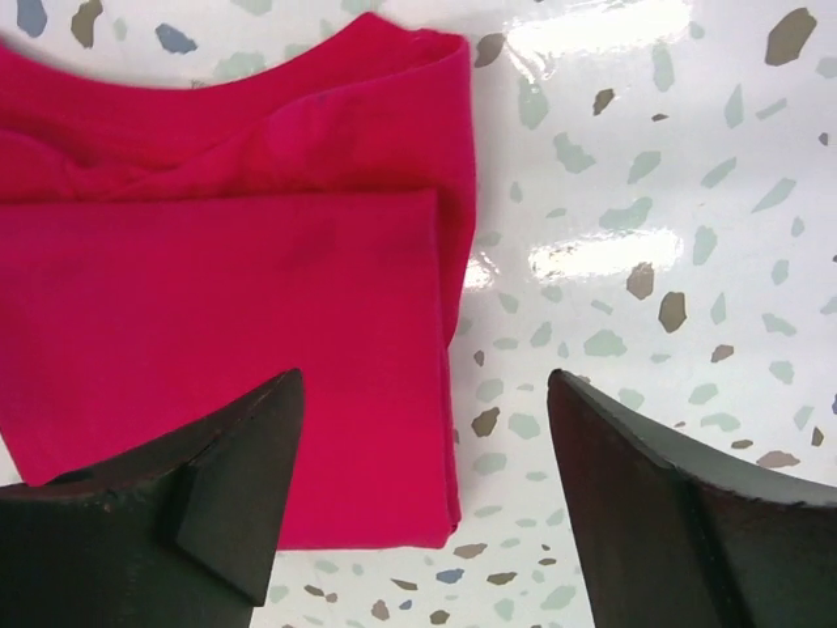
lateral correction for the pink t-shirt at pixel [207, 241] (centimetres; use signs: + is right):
-8.5
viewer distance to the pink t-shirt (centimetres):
20.0
